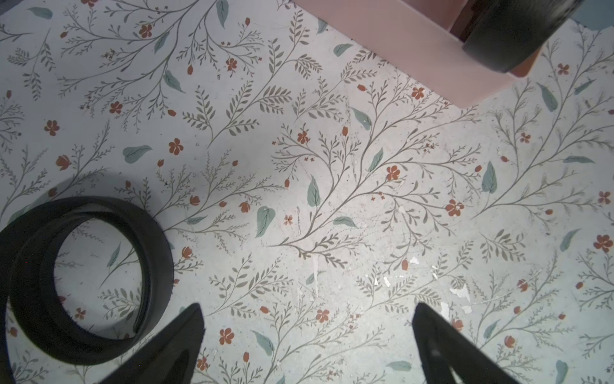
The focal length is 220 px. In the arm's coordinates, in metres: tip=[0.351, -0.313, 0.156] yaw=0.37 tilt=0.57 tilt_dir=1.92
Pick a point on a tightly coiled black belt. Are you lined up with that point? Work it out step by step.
Tightly coiled black belt: at (515, 33)
Spot straight below the gripper: (306, 254)
Offset right in the image ~ 0.129 m
Offset up in the image ~ 0.143 m
Image right, in the arm's axes = (cos(yaw), sin(yaw)) = (cos(0.37), sin(0.37)) = (0.932, 0.362)
Image up, in the arm's axes = (-sin(yaw), cos(yaw)) = (-0.362, 0.932)
Move = offset right * image right + offset up * image up = 0.129 * (0.932, 0.362) + 0.143 * (-0.362, 0.932) = (0.068, 0.180) m
Target = tip + move = (0.351, -0.313) + (0.068, 0.180) = (0.419, -0.133) m
Length of the move = sqrt(0.068**2 + 0.180**2) = 0.192 m
Lined up (within 0.02 m)? 0.192 >= 0.02, so no
